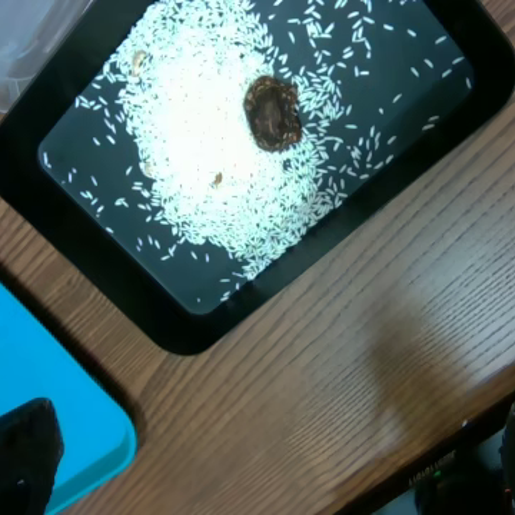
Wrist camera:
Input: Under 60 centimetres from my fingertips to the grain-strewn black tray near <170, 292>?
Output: Yes.
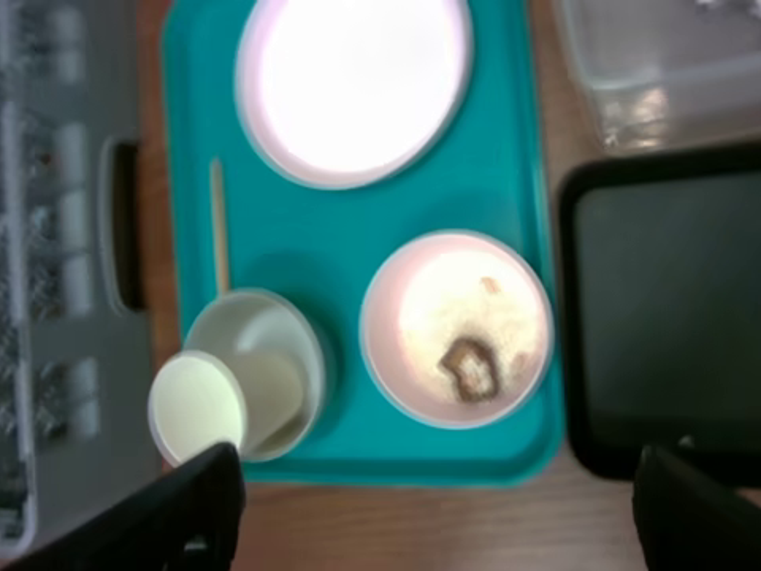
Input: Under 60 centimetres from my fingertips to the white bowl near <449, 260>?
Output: Yes.
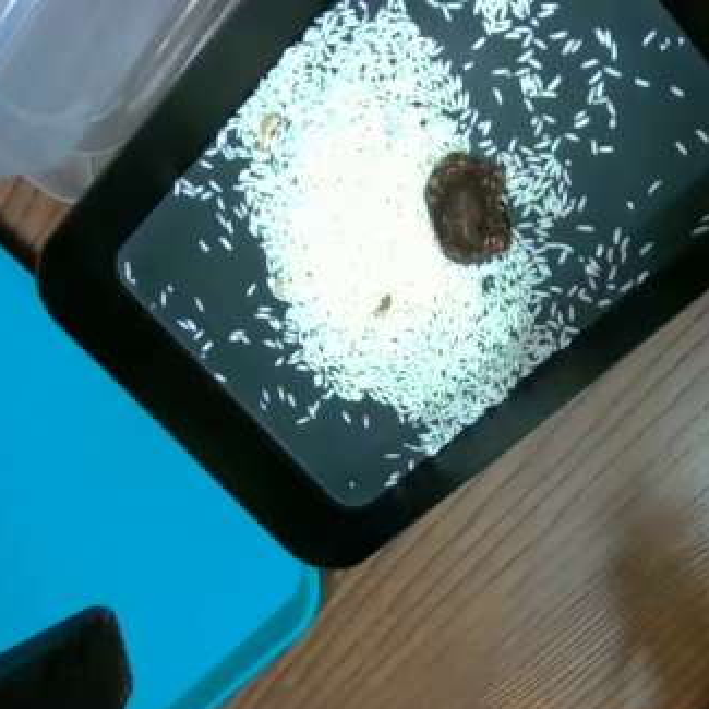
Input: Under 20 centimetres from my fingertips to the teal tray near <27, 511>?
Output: No.
